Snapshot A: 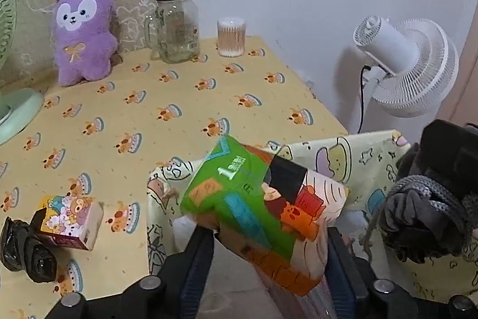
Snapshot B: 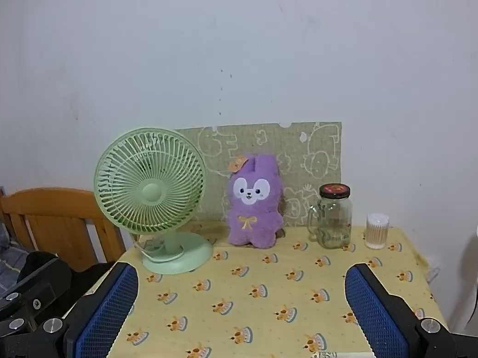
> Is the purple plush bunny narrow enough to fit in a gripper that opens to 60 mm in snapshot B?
nope
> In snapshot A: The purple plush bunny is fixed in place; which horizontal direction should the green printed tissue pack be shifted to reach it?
left
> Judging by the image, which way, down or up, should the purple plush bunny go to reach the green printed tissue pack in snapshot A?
down
